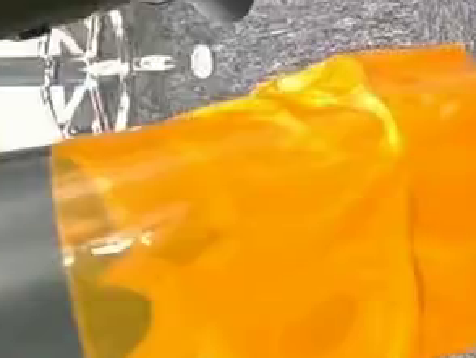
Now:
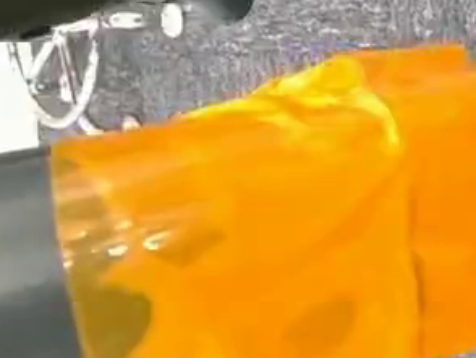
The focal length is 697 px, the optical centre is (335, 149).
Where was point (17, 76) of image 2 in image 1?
[47, 120]
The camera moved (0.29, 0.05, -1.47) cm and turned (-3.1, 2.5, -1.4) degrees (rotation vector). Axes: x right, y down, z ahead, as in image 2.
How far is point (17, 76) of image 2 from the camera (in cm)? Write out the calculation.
Same point in image 1: (47, 120)
Lens distortion: small
Corrected for the turn = (47, 120) rotated by (3.1, -2.5, 1.4) degrees = (11, 74)
Parallax in x = 11 − 17 = -6 px, too small to triangulate
Estimated depth ≈ 120.4 cm
